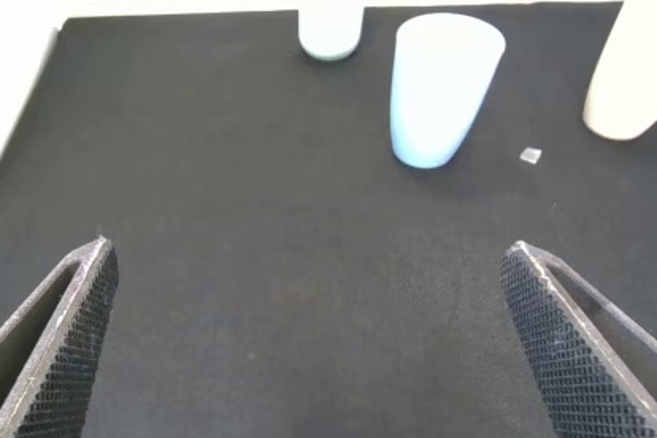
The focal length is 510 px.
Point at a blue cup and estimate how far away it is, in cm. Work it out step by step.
Location: (449, 46)
Opposite edges: (393, 87), (484, 95)
Size in the image = sqrt((484 - 393)^2 + (95 - 87)^2) = 91 px
True size ≈ 6.7 cm
Distance from the camera = focal length * true size / size in the image = 510 * 6.7 / 91 = 37.5 cm
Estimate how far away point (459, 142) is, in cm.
41.6
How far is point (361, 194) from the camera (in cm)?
42.3
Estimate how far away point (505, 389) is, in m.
0.313
